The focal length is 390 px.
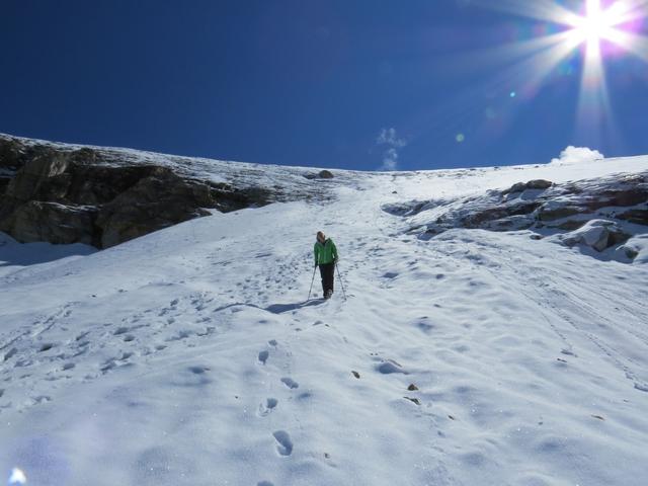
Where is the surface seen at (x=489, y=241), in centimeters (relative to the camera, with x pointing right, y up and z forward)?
(675, 6, 1573)

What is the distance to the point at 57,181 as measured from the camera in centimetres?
3559

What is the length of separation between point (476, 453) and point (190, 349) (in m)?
4.56

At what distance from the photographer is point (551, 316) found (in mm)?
8586

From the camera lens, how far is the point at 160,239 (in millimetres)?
25078

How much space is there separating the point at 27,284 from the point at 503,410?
768 inches

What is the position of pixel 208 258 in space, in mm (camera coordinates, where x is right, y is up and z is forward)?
(-5433, -735, 18094)

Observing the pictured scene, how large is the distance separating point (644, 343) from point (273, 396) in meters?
7.33

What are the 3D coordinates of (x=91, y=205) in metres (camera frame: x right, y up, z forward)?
(-20.67, 3.38, 34.34)

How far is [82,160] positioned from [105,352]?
39.8 m

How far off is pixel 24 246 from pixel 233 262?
22534mm

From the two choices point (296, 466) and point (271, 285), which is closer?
point (296, 466)

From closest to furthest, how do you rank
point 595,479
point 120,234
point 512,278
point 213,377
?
point 595,479
point 213,377
point 512,278
point 120,234

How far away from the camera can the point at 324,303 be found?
9.80 metres

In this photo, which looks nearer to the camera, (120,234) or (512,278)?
(512,278)

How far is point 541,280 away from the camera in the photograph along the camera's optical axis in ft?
35.9

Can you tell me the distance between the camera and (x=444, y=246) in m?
15.8

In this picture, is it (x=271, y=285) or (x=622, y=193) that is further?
(x=622, y=193)

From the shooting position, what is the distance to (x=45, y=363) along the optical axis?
6.36 m

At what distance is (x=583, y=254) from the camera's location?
13359 millimetres

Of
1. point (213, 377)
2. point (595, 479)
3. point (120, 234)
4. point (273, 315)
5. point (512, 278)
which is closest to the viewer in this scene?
point (595, 479)

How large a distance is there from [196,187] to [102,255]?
1399cm

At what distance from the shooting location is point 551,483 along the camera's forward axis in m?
3.55
